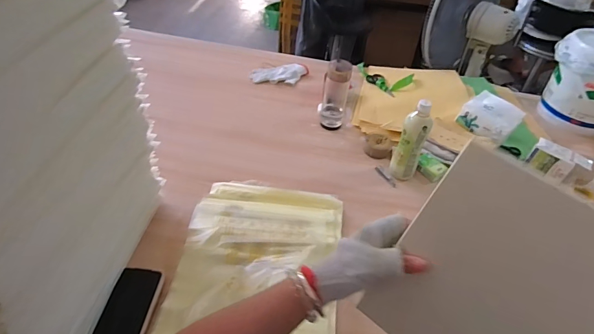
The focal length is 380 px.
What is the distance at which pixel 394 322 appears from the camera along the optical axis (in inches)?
18.18

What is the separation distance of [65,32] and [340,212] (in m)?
0.602

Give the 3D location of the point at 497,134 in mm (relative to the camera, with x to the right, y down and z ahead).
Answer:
(550, -90, 1037)

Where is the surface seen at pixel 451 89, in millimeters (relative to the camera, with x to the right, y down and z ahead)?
(497, -249, 1217)

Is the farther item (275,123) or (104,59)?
(275,123)

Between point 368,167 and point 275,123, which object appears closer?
point 368,167

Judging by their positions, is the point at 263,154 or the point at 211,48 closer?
the point at 263,154

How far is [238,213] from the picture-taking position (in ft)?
2.664

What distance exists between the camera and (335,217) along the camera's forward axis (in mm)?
828

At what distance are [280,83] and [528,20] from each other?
1614 millimetres

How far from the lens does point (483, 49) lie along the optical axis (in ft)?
4.443

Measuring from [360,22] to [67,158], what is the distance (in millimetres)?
2183

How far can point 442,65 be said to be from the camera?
1.493 meters

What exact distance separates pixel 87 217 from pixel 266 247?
316 mm

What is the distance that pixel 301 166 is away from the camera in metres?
1.064

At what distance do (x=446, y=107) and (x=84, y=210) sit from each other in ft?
3.304

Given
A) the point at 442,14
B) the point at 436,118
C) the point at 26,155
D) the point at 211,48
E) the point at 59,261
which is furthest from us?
the point at 442,14

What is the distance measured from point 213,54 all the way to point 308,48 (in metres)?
1.296

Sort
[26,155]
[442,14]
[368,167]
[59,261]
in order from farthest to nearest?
[442,14]
[368,167]
[59,261]
[26,155]

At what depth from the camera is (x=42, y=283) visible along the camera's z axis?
48.2cm

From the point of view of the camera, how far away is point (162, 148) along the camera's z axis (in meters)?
1.019

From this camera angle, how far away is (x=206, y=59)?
1236 mm

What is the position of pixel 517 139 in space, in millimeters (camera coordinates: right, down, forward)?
(660, -82, 1132)
